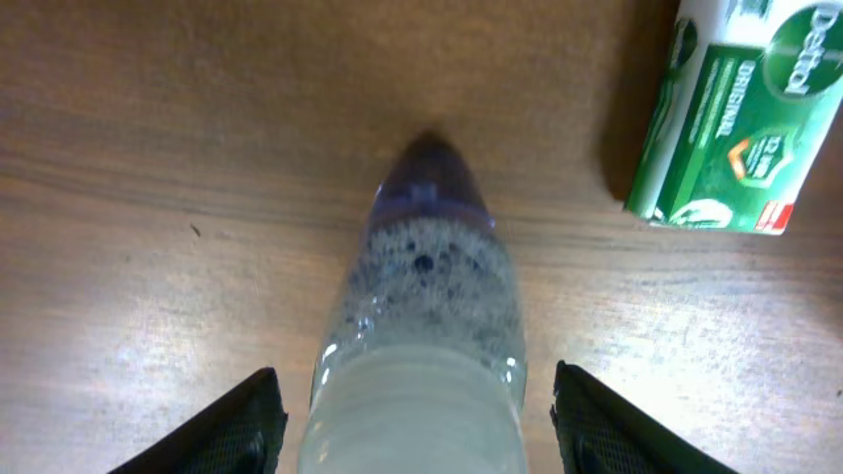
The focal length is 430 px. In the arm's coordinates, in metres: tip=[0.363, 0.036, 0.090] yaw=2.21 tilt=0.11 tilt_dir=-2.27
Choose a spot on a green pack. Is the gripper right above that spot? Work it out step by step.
Green pack: at (751, 96)
Going straight down, the gripper lands at: (427, 236)
Error right in the picture ≈ 0.107 m
Error up in the picture ≈ 0.061 m
Picture right, in the arm's axes = (cos(yaw), sin(yaw)) = (cos(2.21), sin(2.21)) = (-0.597, 0.803)
Picture up, in the arm's axes = (-sin(yaw), cos(yaw)) = (-0.803, -0.597)
Move = error right * picture right + error up * picture up = 0.107 * (-0.597, 0.803) + 0.061 * (-0.803, -0.597) = (-0.113, 0.050) m
Target = tip + move = (0.363, 0.036) + (-0.113, 0.050) = (0.250, 0.086) m
Distance to move = sqrt((-0.113)^2 + 0.050^2) = 0.124 m
Lined up (within 0.02 m)? 0.124 >= 0.02, so no
